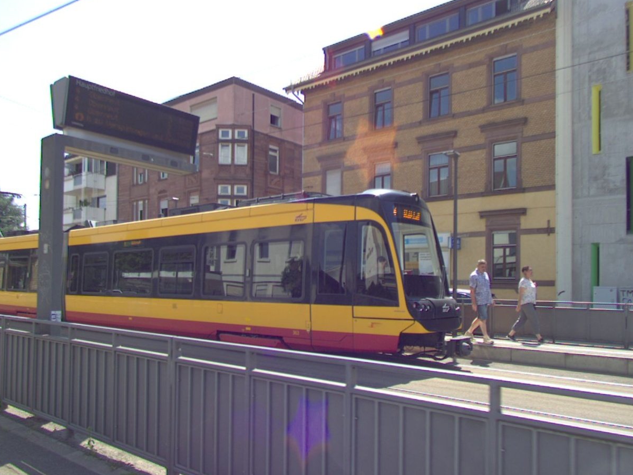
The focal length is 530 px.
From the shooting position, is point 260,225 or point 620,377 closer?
point 620,377

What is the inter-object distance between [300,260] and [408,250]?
8.65ft

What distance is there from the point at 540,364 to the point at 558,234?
1271 centimetres

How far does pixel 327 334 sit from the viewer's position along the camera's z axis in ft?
33.3

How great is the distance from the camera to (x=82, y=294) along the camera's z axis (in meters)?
15.8

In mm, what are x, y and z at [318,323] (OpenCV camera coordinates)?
(22, 1644, 10222)

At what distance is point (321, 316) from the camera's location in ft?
33.5

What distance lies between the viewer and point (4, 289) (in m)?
19.6

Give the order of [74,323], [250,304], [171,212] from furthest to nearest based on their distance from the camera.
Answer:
[74,323] → [171,212] → [250,304]

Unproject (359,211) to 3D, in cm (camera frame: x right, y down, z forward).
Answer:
(79, -47, 1007)

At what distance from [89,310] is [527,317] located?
483 inches

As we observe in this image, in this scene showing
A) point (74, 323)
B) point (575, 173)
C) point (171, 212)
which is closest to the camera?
point (171, 212)

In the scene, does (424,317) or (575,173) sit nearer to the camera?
(424,317)

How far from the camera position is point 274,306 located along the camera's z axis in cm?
1095

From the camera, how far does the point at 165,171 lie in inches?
240

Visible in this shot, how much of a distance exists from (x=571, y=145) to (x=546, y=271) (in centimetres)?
493

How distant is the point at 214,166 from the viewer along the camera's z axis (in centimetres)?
3499

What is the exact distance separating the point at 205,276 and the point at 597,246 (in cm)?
1614

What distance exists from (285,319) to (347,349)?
153 cm

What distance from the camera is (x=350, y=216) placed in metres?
10.1

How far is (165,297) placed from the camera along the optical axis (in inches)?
527

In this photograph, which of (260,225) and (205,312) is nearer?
(260,225)

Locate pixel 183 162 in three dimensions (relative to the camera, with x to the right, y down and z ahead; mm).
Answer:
(-1553, -849, 6062)
